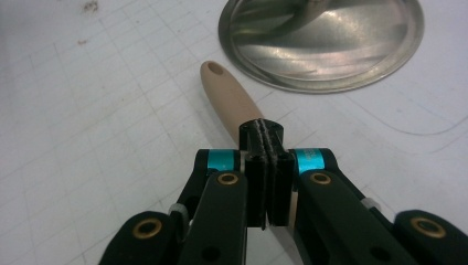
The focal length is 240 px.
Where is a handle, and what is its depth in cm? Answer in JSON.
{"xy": [234, 106], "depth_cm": 12.9}
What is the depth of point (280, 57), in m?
0.17
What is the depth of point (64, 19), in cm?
24.3
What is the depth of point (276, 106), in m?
0.15
